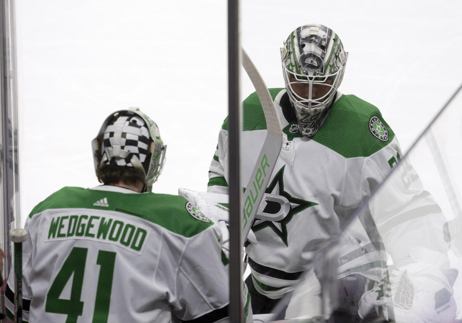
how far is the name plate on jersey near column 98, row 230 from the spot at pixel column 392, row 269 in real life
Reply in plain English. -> From the spot at pixel column 392, row 269 to the name plate on jersey near column 98, row 230 it is 0.82 m.
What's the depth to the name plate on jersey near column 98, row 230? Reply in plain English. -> Looking through the camera, the name plate on jersey near column 98, row 230 is about 2.46 m away.
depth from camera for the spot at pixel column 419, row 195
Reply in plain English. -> Seen from the camera, the spot at pixel column 419, row 195 lies at a depth of 2.48 m.
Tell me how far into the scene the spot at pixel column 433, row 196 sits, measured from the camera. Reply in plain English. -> The estimated depth of the spot at pixel column 433, row 196 from the camera is 2.55 m.
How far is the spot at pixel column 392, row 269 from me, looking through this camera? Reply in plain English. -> Along the camera's viewing axis, the spot at pixel column 392, row 269 is 2.45 m out.
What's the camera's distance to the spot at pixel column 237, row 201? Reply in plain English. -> In this image, the depth of the spot at pixel column 237, row 201 is roughly 2.28 m.
